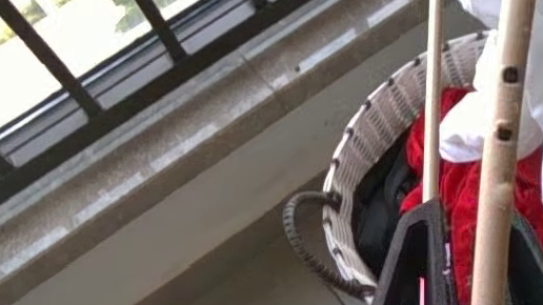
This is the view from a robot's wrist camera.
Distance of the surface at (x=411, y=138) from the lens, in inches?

about 33.3 inches

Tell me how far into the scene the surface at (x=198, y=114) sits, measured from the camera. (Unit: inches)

about 42.9 inches

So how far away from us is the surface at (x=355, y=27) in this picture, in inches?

about 43.1 inches

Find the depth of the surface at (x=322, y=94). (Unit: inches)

about 44.1 inches

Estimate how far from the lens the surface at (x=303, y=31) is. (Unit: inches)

about 44.5 inches

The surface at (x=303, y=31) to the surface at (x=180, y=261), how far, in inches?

about 17.1 inches

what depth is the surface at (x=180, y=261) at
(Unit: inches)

about 47.2 inches

